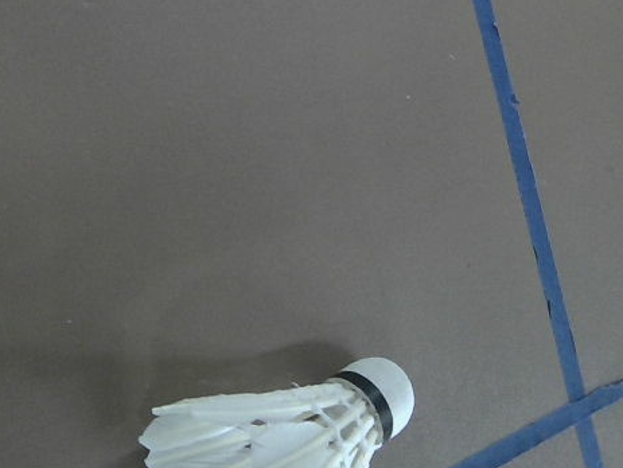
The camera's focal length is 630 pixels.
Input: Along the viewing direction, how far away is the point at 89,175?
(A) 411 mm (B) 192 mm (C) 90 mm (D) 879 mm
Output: B
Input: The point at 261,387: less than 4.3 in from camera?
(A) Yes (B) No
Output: B
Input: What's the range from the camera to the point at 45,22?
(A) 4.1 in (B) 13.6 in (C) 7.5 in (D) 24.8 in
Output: C
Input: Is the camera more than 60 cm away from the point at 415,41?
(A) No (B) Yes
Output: A
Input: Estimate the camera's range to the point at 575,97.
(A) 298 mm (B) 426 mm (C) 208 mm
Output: A
